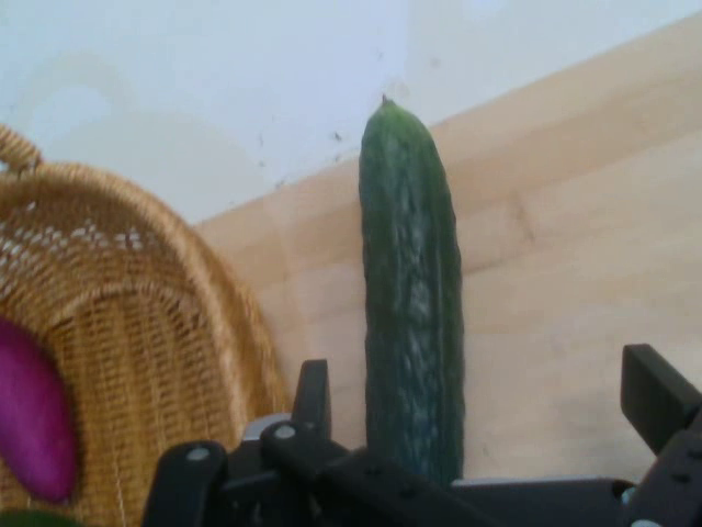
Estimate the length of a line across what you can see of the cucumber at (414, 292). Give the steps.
Physical size: about 3.8 cm
Edge pixels: (365, 294), (460, 291)
Apparent size = sqrt((460 - 365)^2 + (294 - 291)^2) = 95 px
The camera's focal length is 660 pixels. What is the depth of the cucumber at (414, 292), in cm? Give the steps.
Depth = focal length * physical size / apparent size = 660 * 3.8 / 95 = 26.4 cm
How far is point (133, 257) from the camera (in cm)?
35.4
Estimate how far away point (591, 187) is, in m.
0.279
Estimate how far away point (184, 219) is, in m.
0.381
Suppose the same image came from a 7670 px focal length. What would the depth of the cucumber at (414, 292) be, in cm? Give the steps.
Depth = focal length * physical size / apparent size = 7670 * 3.8 / 95 = 306.8 cm
